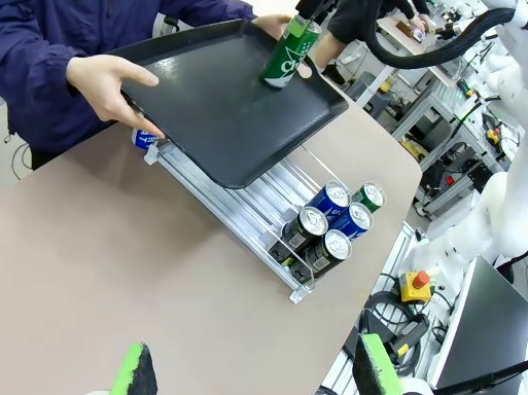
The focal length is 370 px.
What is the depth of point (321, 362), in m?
0.604
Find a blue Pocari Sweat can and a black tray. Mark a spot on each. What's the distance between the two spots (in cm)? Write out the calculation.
Blue Pocari Sweat can: at (332, 201), depth ≈ 58.8 cm
Black tray: at (237, 124), depth ≈ 55.5 cm
Offset across the image ≈ 19.4 cm
Depth offset = 58.8 − 55.5 = 3.3 cm
Total distance = √(offset across the image² + depth offset²) = √(19.4² + 3.3²) = 19.7 cm
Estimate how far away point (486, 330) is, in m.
0.910
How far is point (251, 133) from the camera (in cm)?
56.2
